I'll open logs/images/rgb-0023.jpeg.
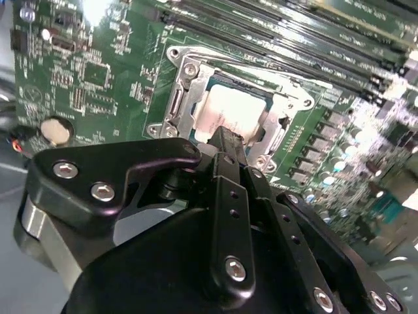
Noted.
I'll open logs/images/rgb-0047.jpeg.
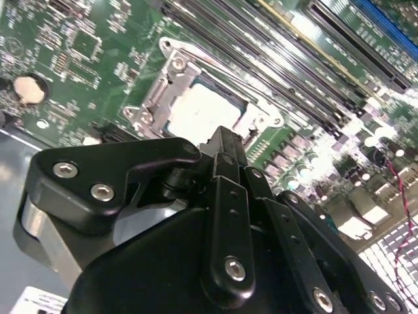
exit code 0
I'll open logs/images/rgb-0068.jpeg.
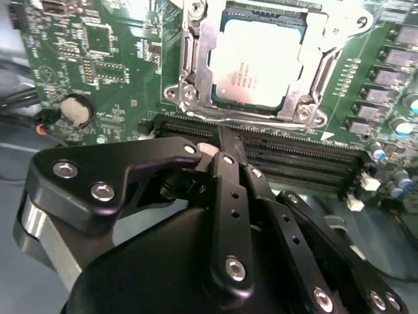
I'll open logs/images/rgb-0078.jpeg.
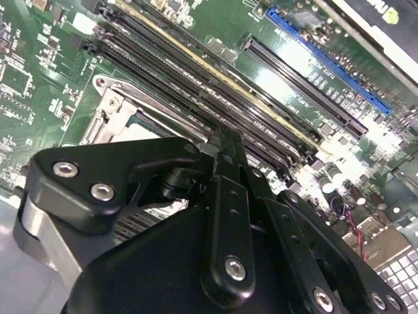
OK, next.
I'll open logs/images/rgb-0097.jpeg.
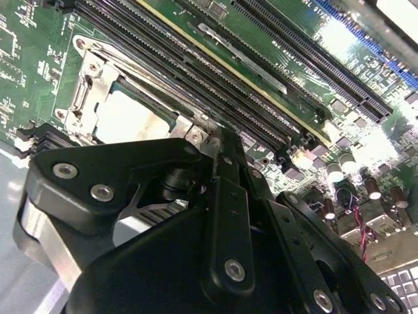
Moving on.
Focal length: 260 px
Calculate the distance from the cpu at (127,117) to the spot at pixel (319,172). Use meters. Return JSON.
{"answer_m": 0.12}
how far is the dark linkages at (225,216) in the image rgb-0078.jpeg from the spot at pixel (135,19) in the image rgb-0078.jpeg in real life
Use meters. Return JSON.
{"answer_m": 0.12}
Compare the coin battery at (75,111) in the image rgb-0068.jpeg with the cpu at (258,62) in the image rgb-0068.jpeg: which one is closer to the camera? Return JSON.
{"answer": "cpu"}
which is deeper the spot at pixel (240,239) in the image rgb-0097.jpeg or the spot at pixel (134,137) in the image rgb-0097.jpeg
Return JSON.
{"answer": "spot at pixel (134,137) in the image rgb-0097.jpeg"}
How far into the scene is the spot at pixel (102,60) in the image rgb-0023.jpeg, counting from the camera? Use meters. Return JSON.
{"answer_m": 0.17}
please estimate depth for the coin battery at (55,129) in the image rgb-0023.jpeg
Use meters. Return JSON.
{"answer_m": 0.18}
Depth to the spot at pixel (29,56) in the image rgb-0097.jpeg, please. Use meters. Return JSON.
{"answer_m": 0.16}
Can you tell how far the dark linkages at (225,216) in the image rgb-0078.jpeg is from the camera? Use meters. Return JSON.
{"answer_m": 0.08}
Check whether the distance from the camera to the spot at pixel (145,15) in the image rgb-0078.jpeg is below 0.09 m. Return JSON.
{"answer": false}
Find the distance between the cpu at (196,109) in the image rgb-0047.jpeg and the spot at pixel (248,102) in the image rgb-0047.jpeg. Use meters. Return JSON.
{"answer_m": 0.04}
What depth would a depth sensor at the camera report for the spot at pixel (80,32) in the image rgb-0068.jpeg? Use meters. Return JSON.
{"answer_m": 0.15}
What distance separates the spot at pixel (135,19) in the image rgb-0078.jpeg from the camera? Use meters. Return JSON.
{"answer_m": 0.14}
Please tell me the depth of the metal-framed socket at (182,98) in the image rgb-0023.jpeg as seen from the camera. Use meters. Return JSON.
{"answer_m": 0.17}
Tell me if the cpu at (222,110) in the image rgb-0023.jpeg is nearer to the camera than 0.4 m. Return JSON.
{"answer": true}
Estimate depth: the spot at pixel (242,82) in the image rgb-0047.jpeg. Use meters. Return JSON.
{"answer_m": 0.18}
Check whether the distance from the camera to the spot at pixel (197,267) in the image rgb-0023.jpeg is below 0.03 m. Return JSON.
{"answer": false}
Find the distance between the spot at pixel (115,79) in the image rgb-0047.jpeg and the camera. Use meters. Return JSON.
{"answer_m": 0.18}
